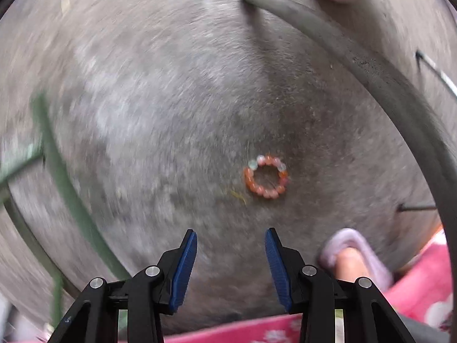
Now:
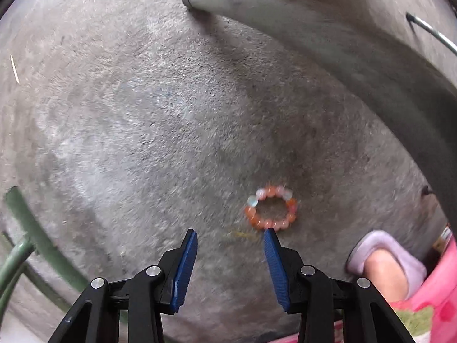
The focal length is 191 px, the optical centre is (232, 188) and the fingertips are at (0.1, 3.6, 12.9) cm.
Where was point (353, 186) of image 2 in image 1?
[336, 179]
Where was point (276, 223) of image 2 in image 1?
[267, 190]
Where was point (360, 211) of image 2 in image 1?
[338, 204]
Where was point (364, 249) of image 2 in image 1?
[337, 242]
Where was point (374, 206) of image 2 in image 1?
[351, 204]
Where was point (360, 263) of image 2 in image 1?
[331, 255]
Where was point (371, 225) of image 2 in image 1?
[346, 222]
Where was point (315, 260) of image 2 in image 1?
[291, 240]
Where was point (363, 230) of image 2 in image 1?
[339, 224]
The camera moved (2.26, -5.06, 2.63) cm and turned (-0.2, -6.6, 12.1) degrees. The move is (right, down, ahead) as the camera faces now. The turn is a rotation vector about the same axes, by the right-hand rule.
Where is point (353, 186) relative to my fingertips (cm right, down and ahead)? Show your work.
In image 1: (336, 179)
Lens distortion: too large to triangulate
Depth by eye ≈ 22.1 cm
Right of the camera ≈ 16.4 cm
Down from the camera ≈ -0.2 cm
From the fingertips = (right, down, depth) − fingertips = (16.4, -0.2, 22.1) − (0.1, 3.6, 12.9) = (16.3, -3.8, 9.2) cm
If I closed now, would that point be between the fingertips? no
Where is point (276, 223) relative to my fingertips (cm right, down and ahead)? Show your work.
In image 1: (267, 190)
Lens distortion: small
With the camera's turn undone = (267, 190) rotated by (0.2, 6.6, -12.1) degrees = (290, 179)
Shift in y = 179 − 223 = -44 px
Pixels from centre = 179 − 188 = -9 px
Depth = (focal length × move down − pixels from centre × move ahead) / shift = (191 × (-5.06) − (-9) × 2.63) / (-44) = (-966.46 − (-23.67)) / (-44) = -942.79 / (-44) = 21.4 cm
Right of the camera ≈ 5.1 cm
Down from the camera ≈ 4.0 cm
From the fingertips = (right, down, depth) − fingertips = (5.1, 4.0, 21.4) − (0.1, 3.6, 12.9) = (5.0, 0.4, 8.5) cm
If I closed now, would that point be between the fingertips? no
